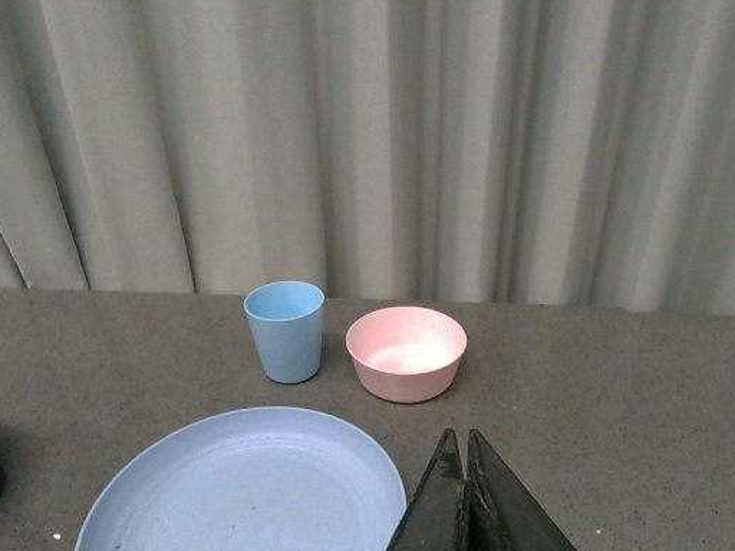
Give your best guess for how wide the pink bowl is. (in inches) A rough figure will do.
4 inches

would the cup near 292,337 be more than 6 inches across
no

The length of the cup near 292,337 is what? (in inches) A rough figure will do.
4 inches

How far is the cup near 292,337 from where the picture was taken? (in inches) A rough figure will do.
21 inches

